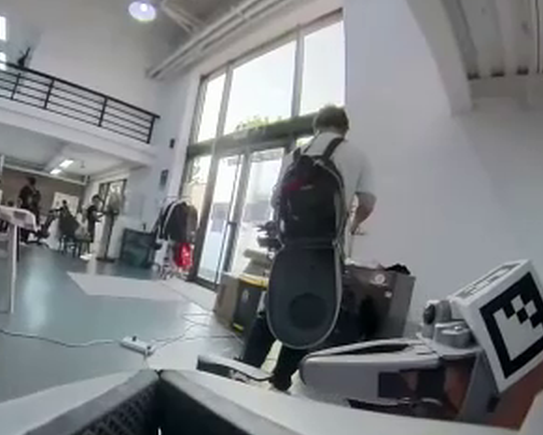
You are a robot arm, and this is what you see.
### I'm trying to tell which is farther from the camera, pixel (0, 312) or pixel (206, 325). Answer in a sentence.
Between pixel (0, 312) and pixel (206, 325), the object deeper in the scene is pixel (206, 325).

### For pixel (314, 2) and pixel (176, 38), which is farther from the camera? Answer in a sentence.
Ranking pixel (314, 2) and pixel (176, 38) by depth, the farther comes out as pixel (176, 38).

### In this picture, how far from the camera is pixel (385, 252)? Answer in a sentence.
Pixel (385, 252) lies at roughly 2.78 m from the camera.

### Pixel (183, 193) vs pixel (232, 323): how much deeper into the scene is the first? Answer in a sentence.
The difference in camera distance, pixel (183, 193) minus pixel (232, 323), is 2.68 m.

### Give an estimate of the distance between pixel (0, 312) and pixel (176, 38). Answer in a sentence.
As the crow flies, pixel (0, 312) to pixel (176, 38) is 6.78 m.

